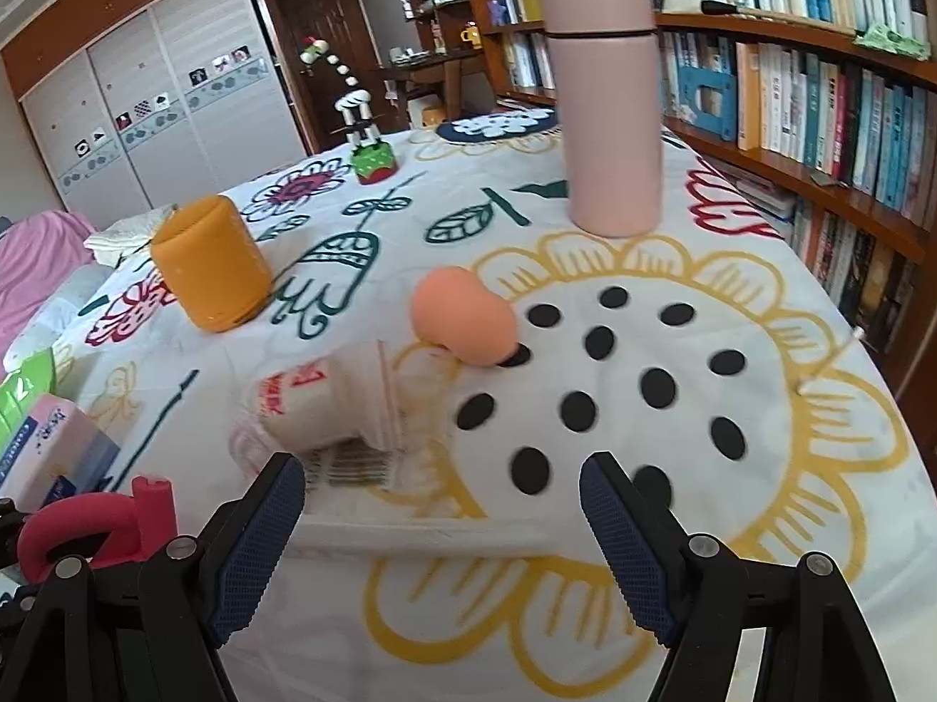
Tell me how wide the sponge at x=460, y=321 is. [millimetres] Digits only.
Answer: 35
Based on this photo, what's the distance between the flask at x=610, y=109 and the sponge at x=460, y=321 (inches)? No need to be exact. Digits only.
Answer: 6
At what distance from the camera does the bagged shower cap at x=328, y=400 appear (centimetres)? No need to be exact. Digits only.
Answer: 17
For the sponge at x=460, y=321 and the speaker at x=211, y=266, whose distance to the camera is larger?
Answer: speaker
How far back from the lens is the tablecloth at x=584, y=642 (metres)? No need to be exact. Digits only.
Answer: 0.11
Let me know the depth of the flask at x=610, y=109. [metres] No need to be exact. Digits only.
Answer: 0.20
